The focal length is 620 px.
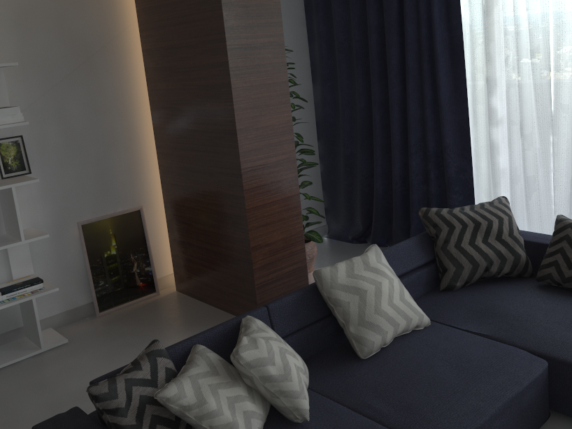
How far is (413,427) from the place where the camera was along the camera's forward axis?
7.77ft

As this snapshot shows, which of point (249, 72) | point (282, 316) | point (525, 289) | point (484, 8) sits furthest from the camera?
point (484, 8)

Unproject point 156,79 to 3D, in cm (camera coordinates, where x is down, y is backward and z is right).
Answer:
(-95, -434, -91)

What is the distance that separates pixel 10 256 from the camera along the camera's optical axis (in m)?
4.12

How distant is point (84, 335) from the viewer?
14.0 feet

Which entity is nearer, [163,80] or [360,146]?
[163,80]

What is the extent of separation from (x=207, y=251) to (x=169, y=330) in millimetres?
576

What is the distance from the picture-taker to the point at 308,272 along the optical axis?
4921mm

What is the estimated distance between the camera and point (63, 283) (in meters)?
4.41

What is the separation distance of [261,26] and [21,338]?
2.60 m

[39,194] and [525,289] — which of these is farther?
[39,194]

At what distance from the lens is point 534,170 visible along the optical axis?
417cm

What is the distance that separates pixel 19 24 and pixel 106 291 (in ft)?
6.30

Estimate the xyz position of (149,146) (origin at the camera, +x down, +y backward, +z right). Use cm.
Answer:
(-52, -468, -103)

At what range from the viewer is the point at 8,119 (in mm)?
3775

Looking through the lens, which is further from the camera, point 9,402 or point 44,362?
point 44,362

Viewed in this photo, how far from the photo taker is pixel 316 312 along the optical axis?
3011 mm

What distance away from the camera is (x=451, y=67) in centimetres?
439

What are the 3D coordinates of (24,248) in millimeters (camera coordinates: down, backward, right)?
(217, -4167, -1718)

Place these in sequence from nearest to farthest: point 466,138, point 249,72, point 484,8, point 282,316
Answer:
point 282,316
point 249,72
point 484,8
point 466,138

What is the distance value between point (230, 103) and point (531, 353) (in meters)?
2.16

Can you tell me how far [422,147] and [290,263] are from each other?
1.46 meters

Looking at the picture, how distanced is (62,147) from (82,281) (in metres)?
0.97
